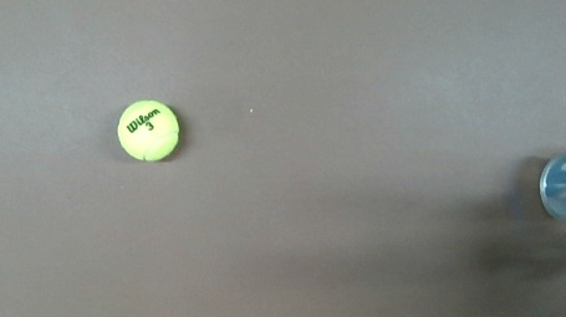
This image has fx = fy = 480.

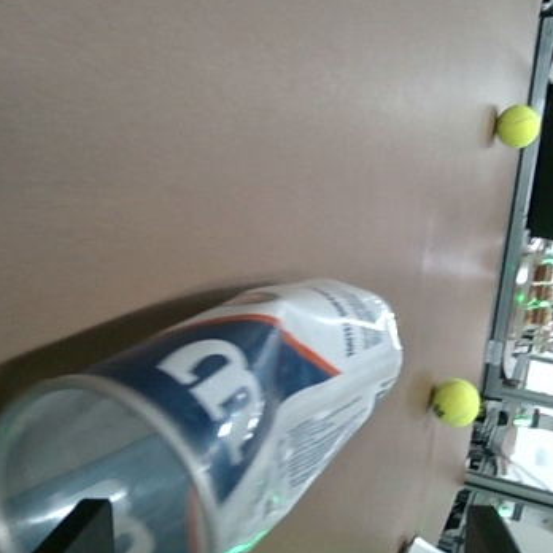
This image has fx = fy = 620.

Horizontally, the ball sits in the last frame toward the right.
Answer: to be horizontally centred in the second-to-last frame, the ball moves right.
